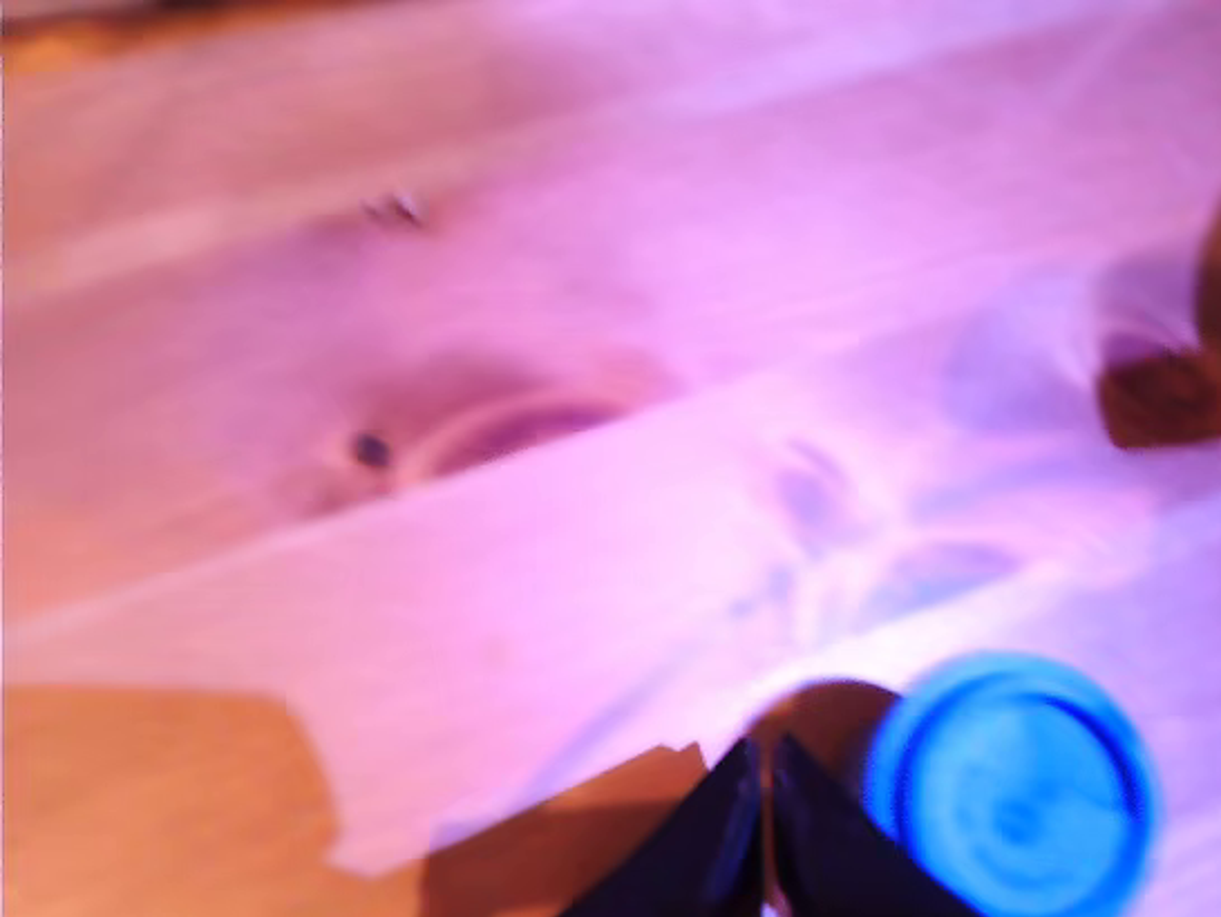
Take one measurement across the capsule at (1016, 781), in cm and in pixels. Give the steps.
Physical size ≈ 3.7 cm
Opposite edges: (904, 697), (1144, 877)
Apparent size = √((1144 − 904)² + (877 − 697)²) = 300 px
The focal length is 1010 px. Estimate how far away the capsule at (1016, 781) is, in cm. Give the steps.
Depth = focal length × physical size / apparent size = 1010 × 3.7 / 300 = 12.5 cm
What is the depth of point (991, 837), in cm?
12.5
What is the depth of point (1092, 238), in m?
0.19
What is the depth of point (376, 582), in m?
0.16
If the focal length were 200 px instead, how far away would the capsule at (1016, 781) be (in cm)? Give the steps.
Depth = focal length × physical size / apparent size = 200 × 3.7 / 300 = 2.5 cm
